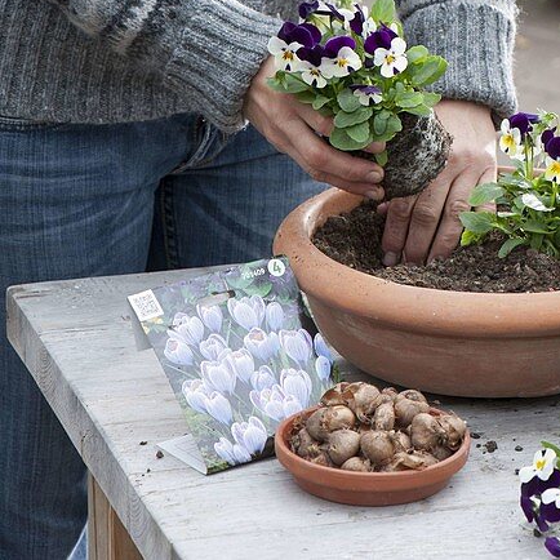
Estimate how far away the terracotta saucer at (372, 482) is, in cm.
236.1
